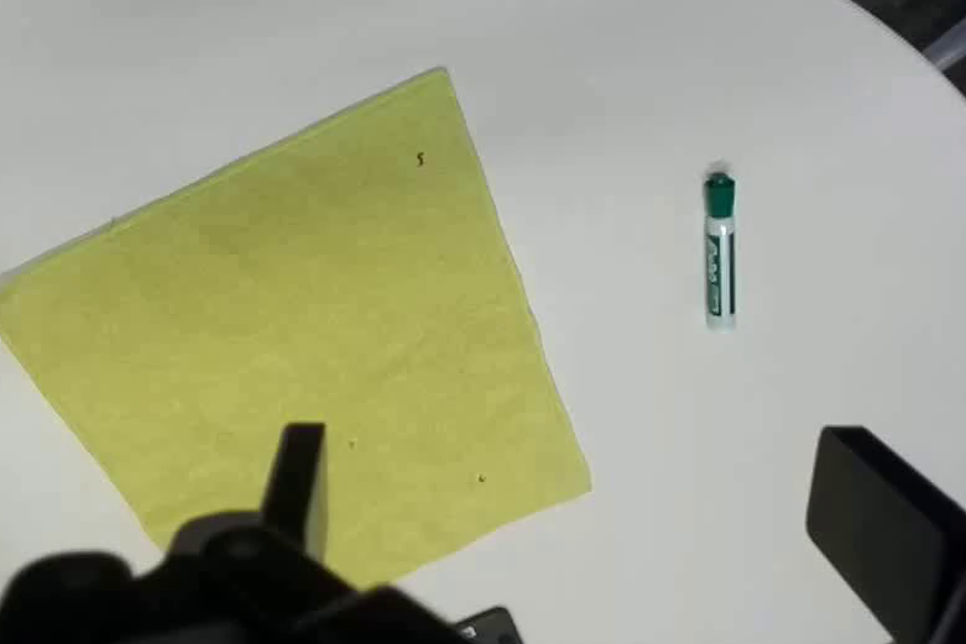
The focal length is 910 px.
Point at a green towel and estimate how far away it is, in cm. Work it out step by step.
Pixel: (301, 294)
Edges: (106, 470), (518, 276)
Span in pixels = sqrt((518 - 106)^2 + (470 - 276)^2) = 455 px
Actual span: about 31.9 cm
Depth = focal length * actual span / span in pixels = 910 * 31.9 / 455 = 63.8 cm
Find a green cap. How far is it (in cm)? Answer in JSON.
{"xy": [719, 186], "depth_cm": 60.6}
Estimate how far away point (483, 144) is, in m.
0.57
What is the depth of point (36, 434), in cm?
61.9
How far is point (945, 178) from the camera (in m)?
0.64
